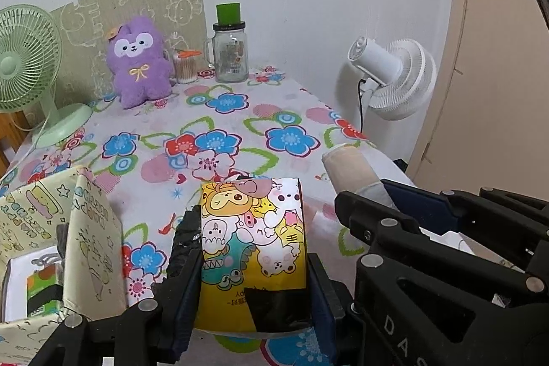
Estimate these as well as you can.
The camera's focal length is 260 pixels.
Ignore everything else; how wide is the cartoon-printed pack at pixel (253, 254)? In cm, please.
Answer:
Something like 4.4 cm.
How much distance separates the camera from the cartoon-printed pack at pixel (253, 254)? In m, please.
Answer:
Depth: 0.105 m.
